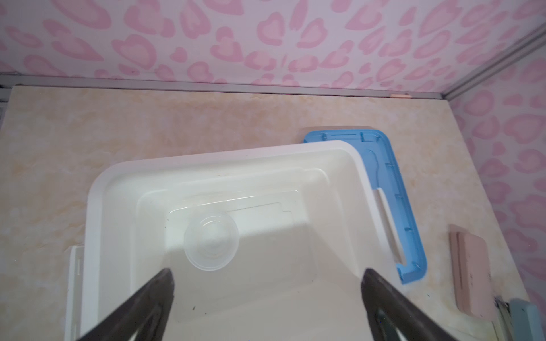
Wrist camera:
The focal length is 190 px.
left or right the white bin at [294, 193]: right
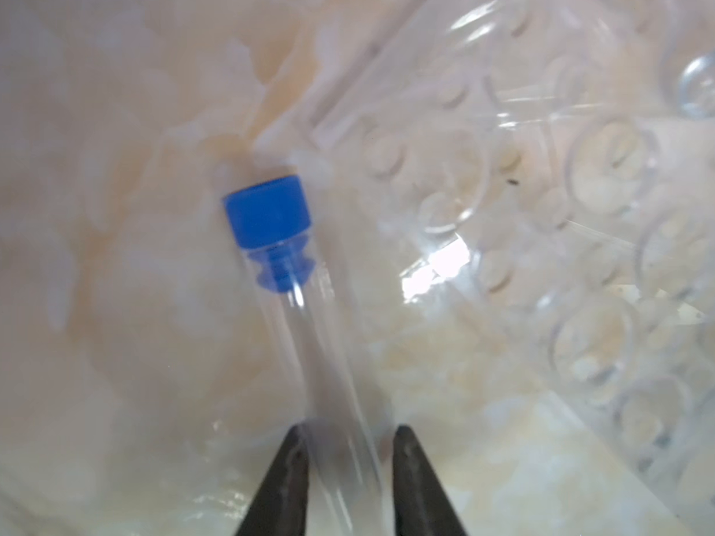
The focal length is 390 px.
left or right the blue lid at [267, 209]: left
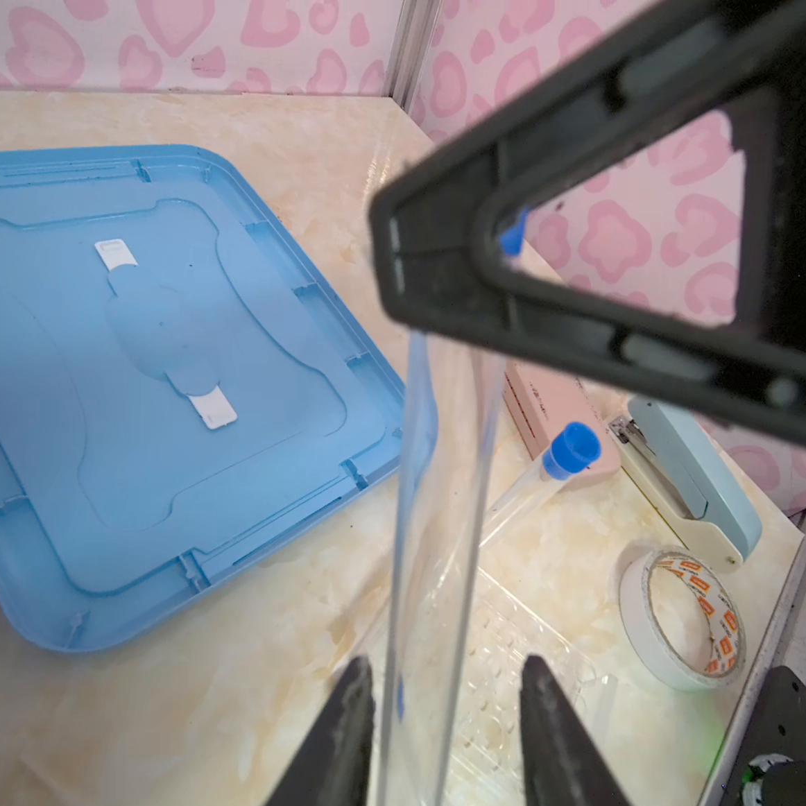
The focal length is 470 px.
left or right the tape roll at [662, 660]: right
